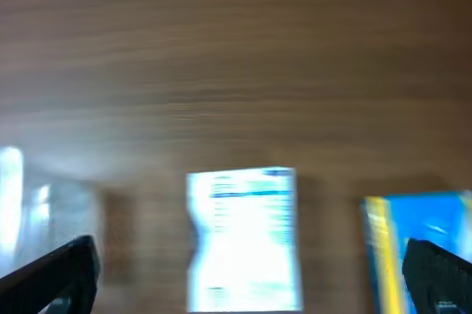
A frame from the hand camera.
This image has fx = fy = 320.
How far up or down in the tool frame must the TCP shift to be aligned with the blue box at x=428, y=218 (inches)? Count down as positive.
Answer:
4
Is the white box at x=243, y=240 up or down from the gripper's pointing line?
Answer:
down
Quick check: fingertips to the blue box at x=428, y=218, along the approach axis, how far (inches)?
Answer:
5
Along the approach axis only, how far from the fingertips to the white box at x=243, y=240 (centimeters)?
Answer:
12
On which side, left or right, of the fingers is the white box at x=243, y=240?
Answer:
left
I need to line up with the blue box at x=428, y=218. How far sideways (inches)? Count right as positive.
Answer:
5
